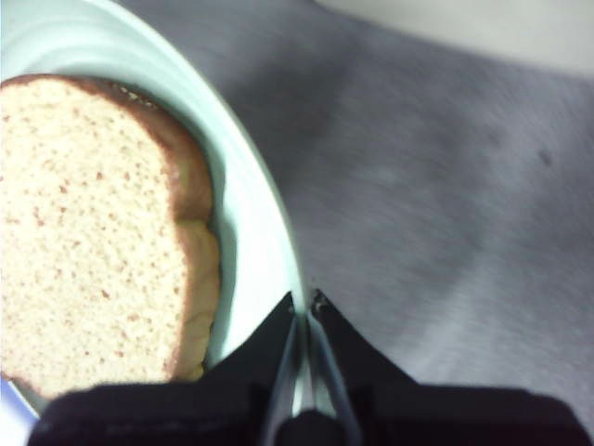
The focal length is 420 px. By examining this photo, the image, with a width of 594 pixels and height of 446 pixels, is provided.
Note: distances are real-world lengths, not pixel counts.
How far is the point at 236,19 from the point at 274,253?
7.92 inches

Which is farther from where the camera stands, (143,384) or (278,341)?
(278,341)

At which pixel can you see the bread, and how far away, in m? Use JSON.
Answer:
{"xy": [84, 233], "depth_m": 0.162}

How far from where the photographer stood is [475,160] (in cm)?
21.3

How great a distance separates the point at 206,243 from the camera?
0.16 meters

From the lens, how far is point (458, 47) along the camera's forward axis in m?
0.22

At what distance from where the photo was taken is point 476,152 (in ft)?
0.70

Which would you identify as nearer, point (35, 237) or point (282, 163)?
point (35, 237)

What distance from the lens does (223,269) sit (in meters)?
0.16

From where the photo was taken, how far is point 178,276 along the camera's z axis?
0.15m

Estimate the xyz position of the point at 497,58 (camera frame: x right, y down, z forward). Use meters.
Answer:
(0.098, -0.083, 0.214)

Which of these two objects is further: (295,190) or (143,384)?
(295,190)

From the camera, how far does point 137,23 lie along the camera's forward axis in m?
0.14

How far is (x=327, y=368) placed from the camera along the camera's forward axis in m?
0.09

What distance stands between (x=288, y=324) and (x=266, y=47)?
213mm

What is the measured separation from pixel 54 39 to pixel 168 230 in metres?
0.09

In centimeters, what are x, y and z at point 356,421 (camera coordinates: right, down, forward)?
(0.9, 3.3, 7.0)

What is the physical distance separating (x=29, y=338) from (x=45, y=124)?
0.317ft
